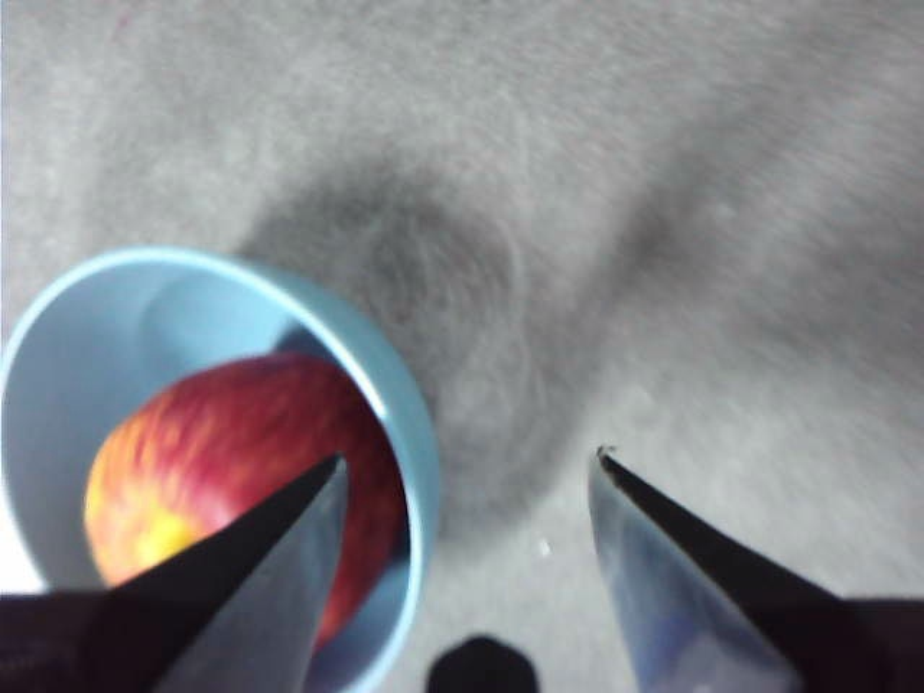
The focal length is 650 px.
Q: Checking alignment with the apple at x=217, y=432: does the arm go left or right?
A: Left
Q: The bowl at x=87, y=332, left of the hand or right of it?
A: Left
Q: For this image, determine the depth of the apple at x=217, y=432.
A: Around 14.4 centimeters
